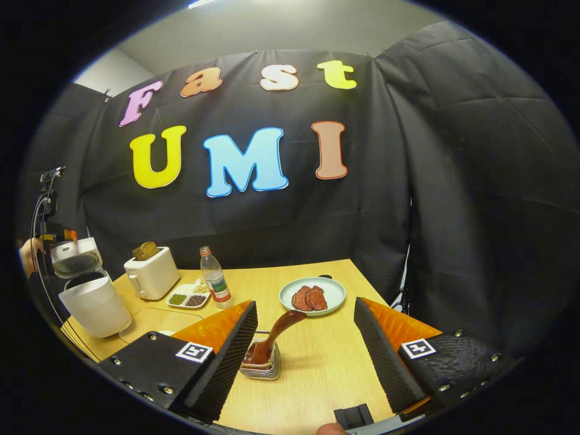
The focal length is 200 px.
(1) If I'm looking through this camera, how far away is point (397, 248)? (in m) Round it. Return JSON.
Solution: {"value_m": 0.81}
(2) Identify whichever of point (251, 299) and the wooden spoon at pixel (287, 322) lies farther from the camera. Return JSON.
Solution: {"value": "point (251, 299)"}
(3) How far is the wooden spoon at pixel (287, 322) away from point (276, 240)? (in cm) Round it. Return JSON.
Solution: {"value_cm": 62}
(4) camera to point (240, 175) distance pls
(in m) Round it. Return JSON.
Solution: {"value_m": 0.79}
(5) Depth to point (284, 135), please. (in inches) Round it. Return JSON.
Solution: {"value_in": 31}
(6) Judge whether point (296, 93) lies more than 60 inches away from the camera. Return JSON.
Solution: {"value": false}
